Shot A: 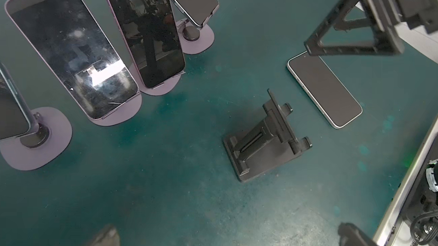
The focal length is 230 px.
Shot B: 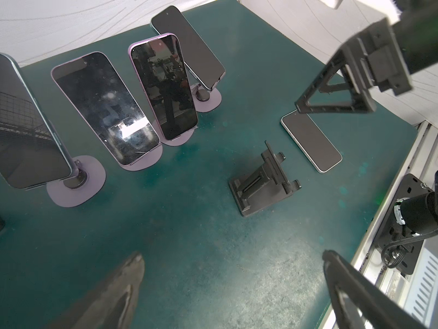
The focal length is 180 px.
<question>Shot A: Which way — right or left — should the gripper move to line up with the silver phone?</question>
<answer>right</answer>
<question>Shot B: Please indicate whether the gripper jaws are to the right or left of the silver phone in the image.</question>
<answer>left</answer>
